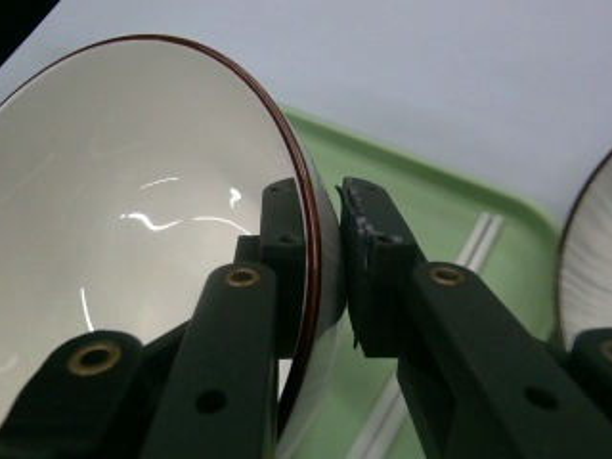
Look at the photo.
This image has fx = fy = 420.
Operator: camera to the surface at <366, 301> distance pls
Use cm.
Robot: 8.2cm
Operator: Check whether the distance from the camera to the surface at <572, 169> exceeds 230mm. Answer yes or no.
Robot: No
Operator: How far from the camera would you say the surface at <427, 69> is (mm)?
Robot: 231mm
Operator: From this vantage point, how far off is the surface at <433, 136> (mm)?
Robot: 211mm
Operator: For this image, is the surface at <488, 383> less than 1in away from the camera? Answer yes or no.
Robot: No
